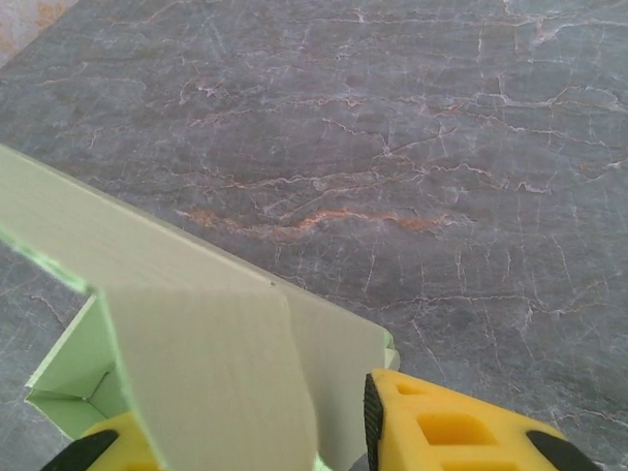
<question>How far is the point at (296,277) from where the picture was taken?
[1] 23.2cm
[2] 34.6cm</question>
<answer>[1] 23.2cm</answer>
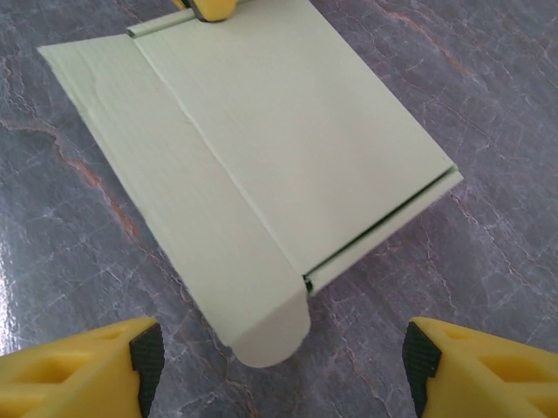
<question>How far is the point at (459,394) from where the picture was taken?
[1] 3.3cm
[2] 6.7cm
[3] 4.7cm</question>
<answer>[2] 6.7cm</answer>
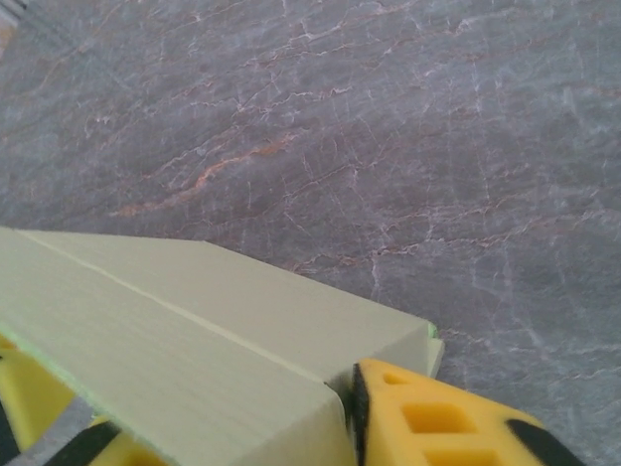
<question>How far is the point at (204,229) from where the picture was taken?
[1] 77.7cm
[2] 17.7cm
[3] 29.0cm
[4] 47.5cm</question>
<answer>[3] 29.0cm</answer>
